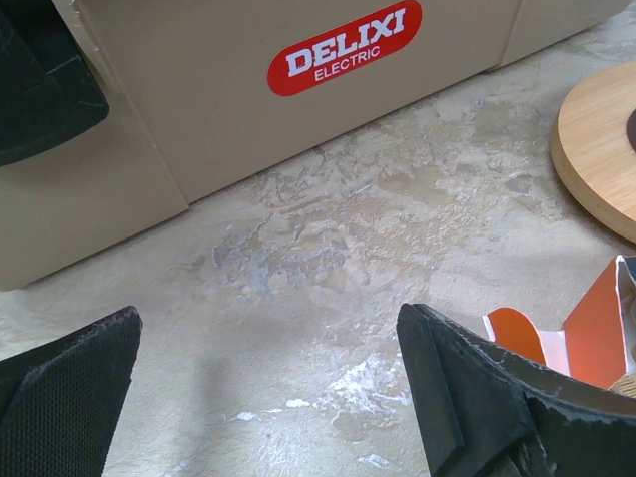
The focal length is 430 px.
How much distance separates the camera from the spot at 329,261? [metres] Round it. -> 0.21
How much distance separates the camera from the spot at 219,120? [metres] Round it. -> 0.19
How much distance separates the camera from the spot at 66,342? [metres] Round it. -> 0.10
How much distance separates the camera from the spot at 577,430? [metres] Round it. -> 0.06
